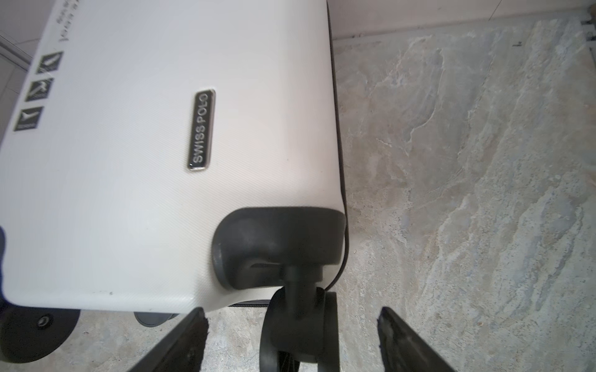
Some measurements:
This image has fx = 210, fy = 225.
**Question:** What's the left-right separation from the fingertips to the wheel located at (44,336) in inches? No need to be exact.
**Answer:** left by 9 in

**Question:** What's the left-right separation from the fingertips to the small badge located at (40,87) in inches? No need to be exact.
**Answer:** left by 8 in

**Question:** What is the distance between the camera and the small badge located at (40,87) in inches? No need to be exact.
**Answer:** 7 in

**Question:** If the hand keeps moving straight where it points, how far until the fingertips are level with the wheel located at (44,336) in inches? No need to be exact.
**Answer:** 3 in

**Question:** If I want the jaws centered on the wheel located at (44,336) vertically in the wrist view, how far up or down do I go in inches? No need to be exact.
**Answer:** down by 5 in

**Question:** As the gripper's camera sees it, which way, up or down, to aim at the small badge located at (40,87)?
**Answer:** up

